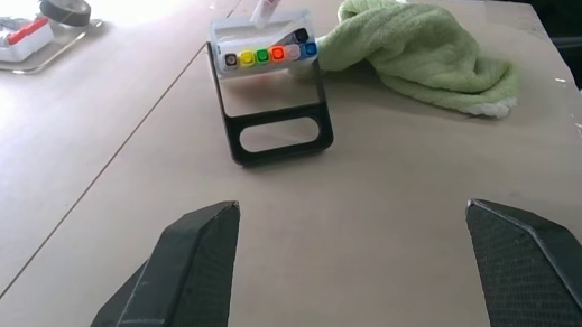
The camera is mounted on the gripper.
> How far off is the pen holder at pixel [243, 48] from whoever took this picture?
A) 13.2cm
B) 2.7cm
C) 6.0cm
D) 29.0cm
D
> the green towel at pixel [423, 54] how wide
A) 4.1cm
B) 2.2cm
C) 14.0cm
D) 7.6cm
D
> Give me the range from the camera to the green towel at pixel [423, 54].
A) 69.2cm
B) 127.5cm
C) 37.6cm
C
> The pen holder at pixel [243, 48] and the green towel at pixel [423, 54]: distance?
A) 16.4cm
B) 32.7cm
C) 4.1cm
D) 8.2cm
A
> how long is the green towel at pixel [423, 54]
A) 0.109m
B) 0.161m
B
